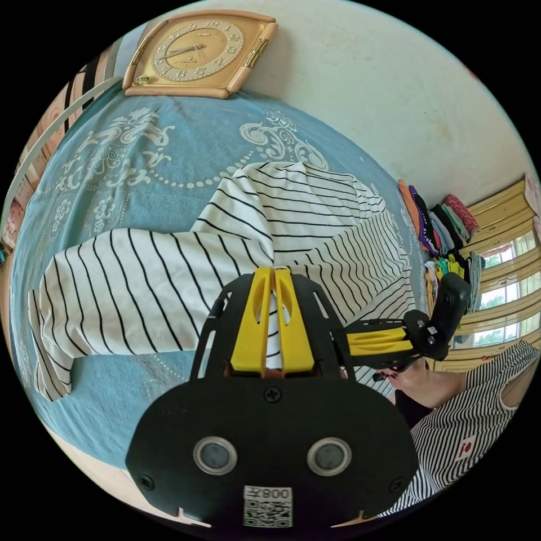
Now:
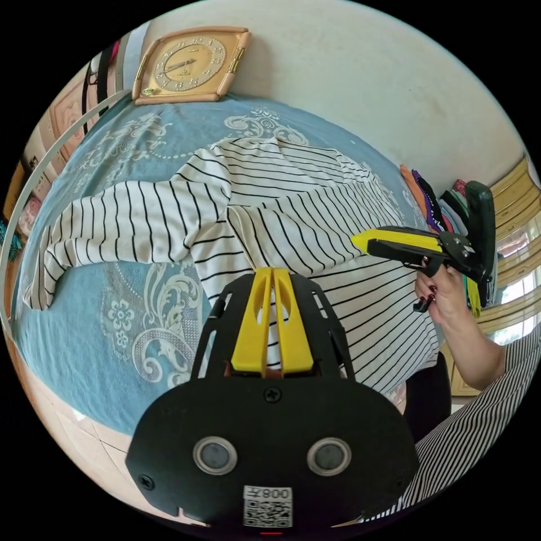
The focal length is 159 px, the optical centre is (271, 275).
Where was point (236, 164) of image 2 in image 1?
[269, 205]
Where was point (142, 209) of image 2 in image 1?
[165, 277]
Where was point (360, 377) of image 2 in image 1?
hidden
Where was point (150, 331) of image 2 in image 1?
hidden
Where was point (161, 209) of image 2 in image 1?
[192, 277]
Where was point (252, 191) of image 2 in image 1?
[291, 245]
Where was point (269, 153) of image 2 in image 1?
[296, 185]
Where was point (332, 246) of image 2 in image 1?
[355, 296]
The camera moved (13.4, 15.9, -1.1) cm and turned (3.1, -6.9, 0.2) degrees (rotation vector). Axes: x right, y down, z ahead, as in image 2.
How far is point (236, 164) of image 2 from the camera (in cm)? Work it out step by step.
Match in image 1: (269, 205)
Lens distortion: too large to triangulate
Depth by eye: about 37.2 cm
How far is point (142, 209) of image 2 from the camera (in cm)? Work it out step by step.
Match in image 1: (165, 277)
Lens distortion: too large to triangulate
Depth by eye: about 26.0 cm
